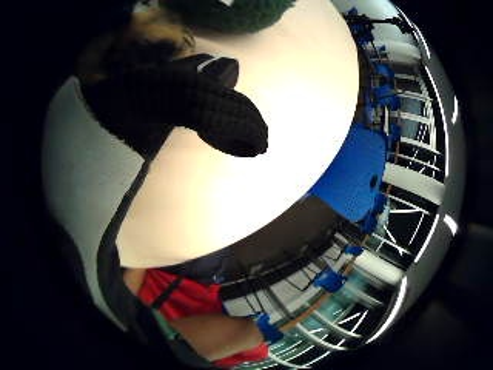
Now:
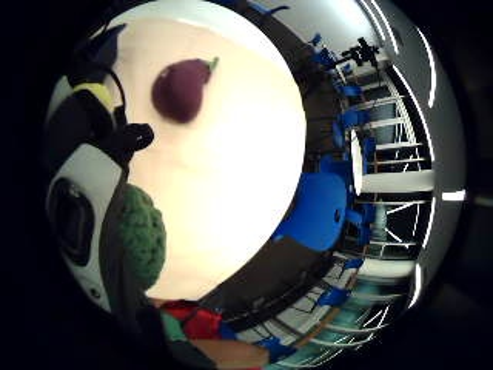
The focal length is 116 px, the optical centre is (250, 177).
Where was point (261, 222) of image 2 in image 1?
[321, 137]
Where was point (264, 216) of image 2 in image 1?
[326, 129]
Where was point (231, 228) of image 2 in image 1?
[282, 118]
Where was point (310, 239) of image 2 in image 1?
[342, 203]
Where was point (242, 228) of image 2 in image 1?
[299, 130]
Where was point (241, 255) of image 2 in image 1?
[285, 188]
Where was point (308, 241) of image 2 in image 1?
[340, 205]
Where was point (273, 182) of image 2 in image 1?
[336, 88]
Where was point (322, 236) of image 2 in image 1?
[356, 202]
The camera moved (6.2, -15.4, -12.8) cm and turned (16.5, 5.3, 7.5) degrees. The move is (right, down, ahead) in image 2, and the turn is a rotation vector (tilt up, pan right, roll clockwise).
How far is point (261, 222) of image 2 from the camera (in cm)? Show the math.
Same point in image 1: (321, 137)
Lens distortion: too large to triangulate
Depth ≈ 31.2 cm
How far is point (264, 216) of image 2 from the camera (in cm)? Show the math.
Same point in image 1: (326, 129)
Lens distortion: too large to triangulate
Depth ≈ 31.9 cm
